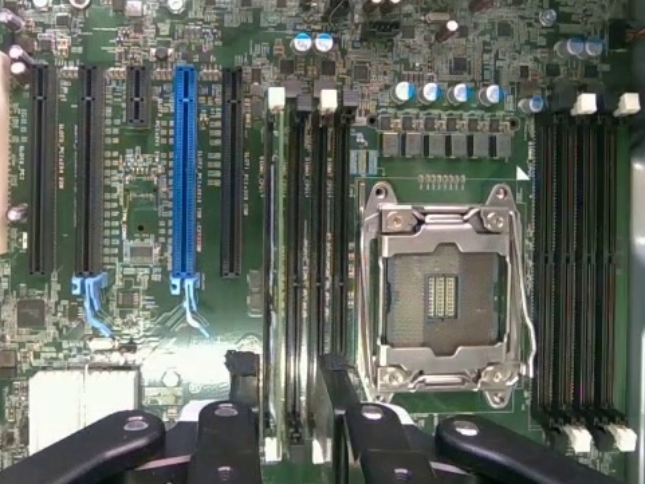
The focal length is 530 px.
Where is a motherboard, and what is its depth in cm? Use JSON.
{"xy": [189, 170], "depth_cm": 22.8}
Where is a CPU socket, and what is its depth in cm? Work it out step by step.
Location: (443, 309)
Edge pixels: (443, 390), (447, 206)
Apparent size = sqrt((447 - 443)^2 + (390 - 206)^2) = 184 px
Actual size: about 8.3 cm
Depth = focal length * actual size / apparent size = 530 * 8.3 / 184 = 23.9 cm
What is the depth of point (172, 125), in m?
0.234
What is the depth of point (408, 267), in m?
0.236
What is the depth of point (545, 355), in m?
0.239
